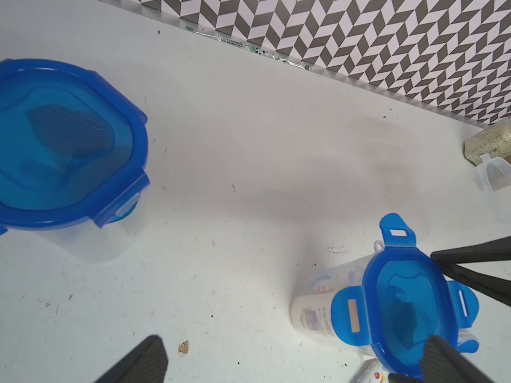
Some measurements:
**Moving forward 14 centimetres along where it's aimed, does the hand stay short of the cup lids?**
No

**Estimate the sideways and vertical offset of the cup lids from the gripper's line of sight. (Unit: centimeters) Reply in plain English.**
Correction is 13.4 centimetres left and 4.9 centimetres up.

